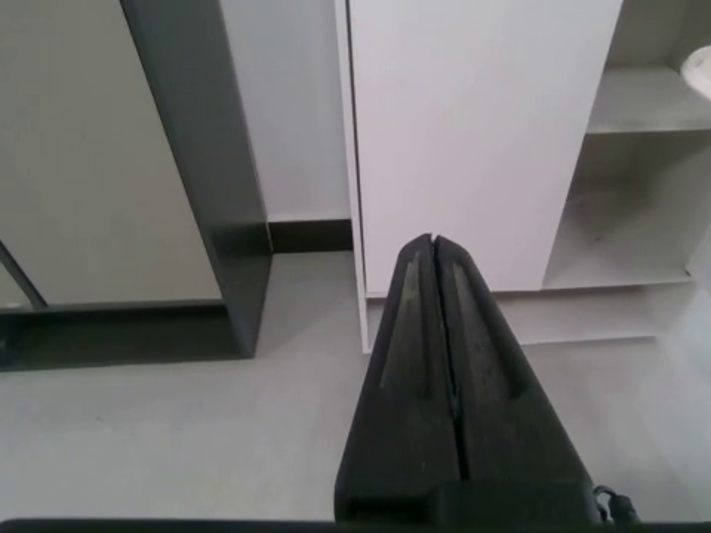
How far does the spot at pixel column 693, row 230 lie from the point of view of this shot? Roughly is fine. -> 0.70 meters
depth from camera for the spot at pixel column 326, row 123
Roughly is fine. -> 0.87 meters
Work out how far the spot at pixel column 608, row 165 is from the camera's viewpoint. Roughly is fine. -> 0.89 meters
Tell me the distance from the viewpoint to the spot at pixel column 442, row 99. Roughly is fine. -> 0.54 meters
Give me the direct distance from the spot at pixel column 326, row 123 to the spot at pixel column 442, row 99. Roughly is fine. -> 0.37 meters
Looking at this photo, what's the depth of the spot at pixel column 8, row 400? Roughly is fine. -> 0.82 meters
The spot at pixel column 573, row 95 or the spot at pixel column 71, row 308: which one is nearer the camera? -> the spot at pixel column 573, row 95
